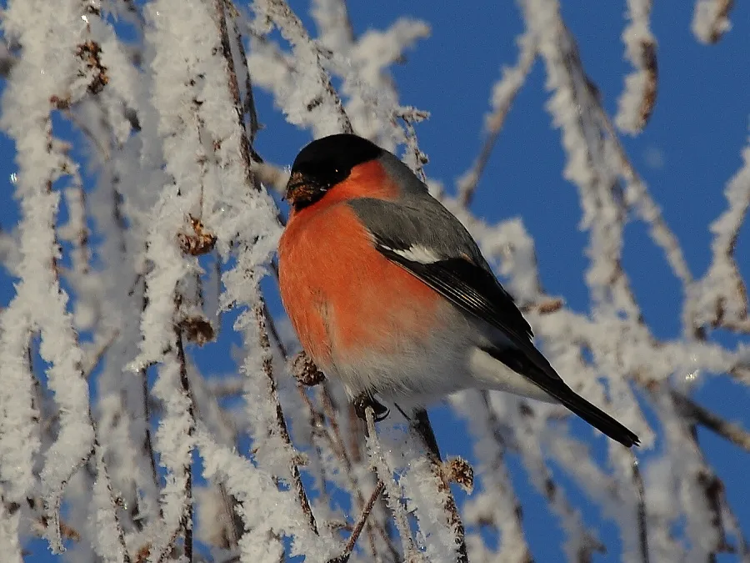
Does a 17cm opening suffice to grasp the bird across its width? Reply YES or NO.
YES
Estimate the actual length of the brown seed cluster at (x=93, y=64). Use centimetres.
From one end to the other, the brown seed cluster at (x=93, y=64) is roughly 1.5cm.
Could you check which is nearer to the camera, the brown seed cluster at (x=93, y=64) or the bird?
The nearer to the camera, of the brown seed cluster at (x=93, y=64) and the bird, is the brown seed cluster.
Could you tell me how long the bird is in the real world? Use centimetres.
The longest visible dimension of the bird is 16.1cm.
